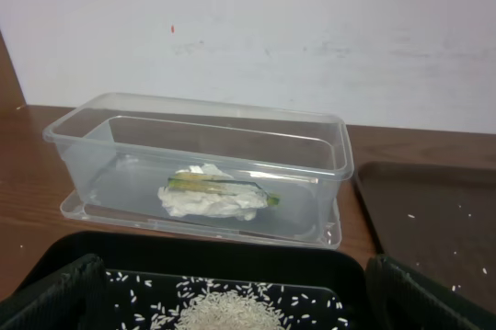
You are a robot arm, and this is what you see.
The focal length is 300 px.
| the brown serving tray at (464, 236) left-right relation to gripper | Right |
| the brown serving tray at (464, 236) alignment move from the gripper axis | Right by 257 millimetres, then down by 146 millimetres |
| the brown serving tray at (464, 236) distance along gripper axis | 193 millimetres |
